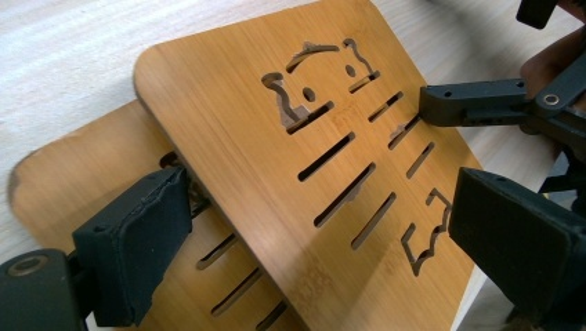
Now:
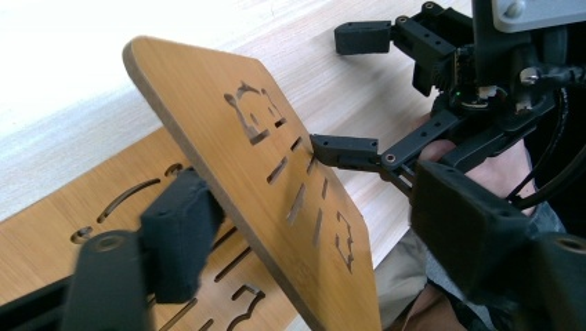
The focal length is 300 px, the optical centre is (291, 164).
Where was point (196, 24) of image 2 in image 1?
out of view
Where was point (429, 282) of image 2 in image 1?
hidden
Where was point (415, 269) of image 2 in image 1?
hidden
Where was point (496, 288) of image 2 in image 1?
on the gripper
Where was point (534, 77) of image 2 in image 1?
out of view
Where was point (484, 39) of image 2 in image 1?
out of view
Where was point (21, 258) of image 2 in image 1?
[92, 184]
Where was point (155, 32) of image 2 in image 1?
out of view
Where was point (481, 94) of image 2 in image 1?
out of view
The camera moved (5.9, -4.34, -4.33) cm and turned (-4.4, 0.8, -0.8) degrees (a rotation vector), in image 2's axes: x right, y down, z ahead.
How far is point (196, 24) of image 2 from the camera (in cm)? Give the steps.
Same point in image 1: out of view, so can't triangulate
Depth ≈ 19.3 cm
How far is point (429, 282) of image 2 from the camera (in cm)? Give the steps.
Same point in image 1: hidden, so can't triangulate
Depth ≈ 27.9 cm
